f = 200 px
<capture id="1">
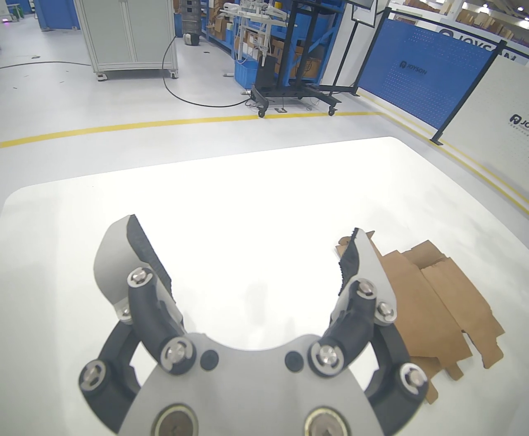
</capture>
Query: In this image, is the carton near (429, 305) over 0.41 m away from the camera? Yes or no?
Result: no
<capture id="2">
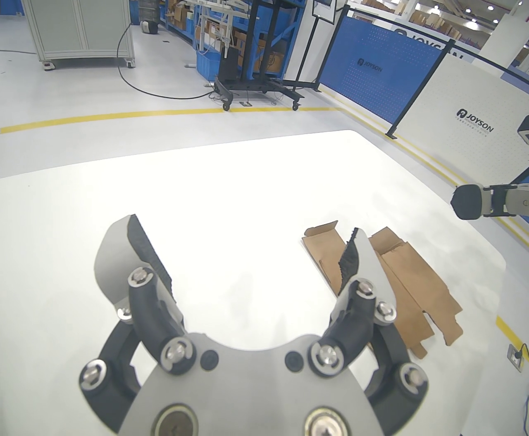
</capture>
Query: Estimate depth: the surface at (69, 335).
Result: 0.172 m
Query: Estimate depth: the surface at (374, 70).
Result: 2.585 m
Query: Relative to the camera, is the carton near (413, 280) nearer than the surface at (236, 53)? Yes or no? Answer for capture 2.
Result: yes
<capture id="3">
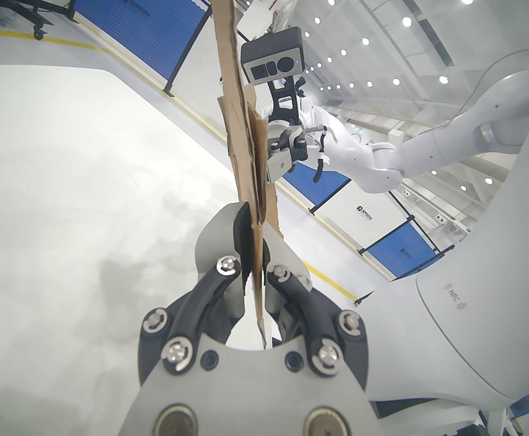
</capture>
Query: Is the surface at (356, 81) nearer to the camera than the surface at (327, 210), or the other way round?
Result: the surface at (327, 210)
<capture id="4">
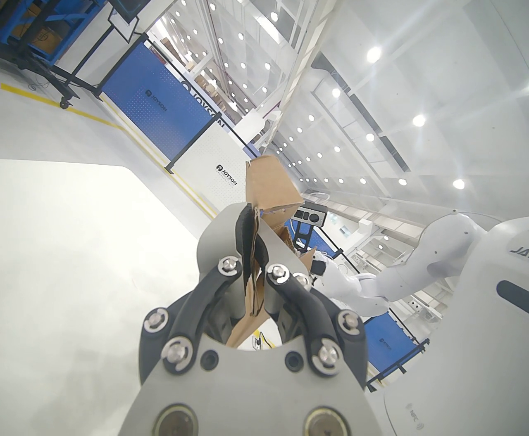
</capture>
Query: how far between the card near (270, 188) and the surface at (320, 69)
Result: 5.619 m
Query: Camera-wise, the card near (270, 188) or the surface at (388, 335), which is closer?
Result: the card near (270, 188)
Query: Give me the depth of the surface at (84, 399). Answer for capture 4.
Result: 0.183 m
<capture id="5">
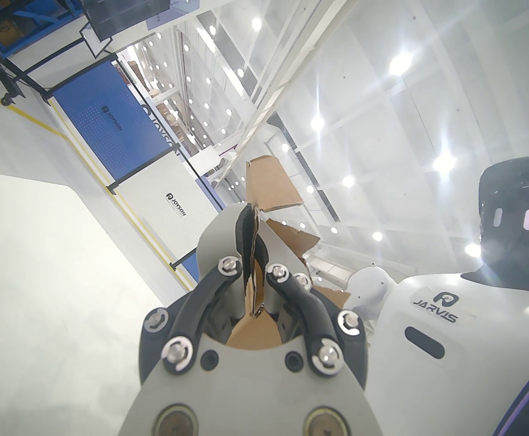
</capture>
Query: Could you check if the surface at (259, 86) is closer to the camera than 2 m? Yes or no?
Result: no
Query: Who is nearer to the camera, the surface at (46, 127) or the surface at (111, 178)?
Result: the surface at (46, 127)
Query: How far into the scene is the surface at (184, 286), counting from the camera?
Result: 2.933 m
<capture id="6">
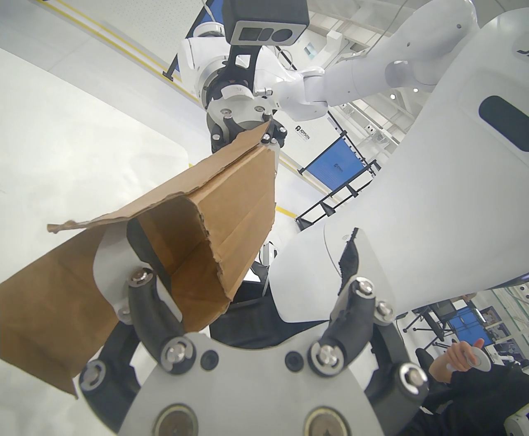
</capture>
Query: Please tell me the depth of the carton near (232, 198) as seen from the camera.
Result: 0.113 m
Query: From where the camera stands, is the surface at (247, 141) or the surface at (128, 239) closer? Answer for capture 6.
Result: the surface at (128, 239)
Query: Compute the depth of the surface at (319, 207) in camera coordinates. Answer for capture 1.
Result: 0.372 m
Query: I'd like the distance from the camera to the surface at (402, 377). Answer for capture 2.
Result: 0.059 m
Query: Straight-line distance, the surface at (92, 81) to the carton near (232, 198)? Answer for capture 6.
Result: 2.191 m
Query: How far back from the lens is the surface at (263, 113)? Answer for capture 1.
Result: 2.067 m
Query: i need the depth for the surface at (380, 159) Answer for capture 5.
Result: 3.510 m
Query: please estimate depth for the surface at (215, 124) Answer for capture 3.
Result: 2.877 m
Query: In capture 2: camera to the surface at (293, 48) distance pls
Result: 2.675 m
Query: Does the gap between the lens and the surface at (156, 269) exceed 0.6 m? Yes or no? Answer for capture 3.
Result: no
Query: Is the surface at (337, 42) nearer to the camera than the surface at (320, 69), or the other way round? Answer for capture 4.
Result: the surface at (337, 42)
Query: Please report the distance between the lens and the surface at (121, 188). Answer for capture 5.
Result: 2.803 m
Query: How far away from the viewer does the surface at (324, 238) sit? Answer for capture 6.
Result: 0.361 m
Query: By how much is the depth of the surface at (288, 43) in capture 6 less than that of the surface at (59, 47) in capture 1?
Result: 2.875 m
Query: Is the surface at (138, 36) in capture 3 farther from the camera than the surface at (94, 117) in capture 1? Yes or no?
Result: yes
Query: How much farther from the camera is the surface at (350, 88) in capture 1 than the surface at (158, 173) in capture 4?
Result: 0.453 m
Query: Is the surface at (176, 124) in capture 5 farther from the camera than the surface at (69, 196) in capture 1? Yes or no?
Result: yes
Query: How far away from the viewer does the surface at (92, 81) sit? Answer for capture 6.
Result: 1.489 m
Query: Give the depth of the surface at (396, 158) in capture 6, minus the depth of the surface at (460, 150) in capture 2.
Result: -1.834 m
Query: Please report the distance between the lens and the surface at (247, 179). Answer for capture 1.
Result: 0.386 m
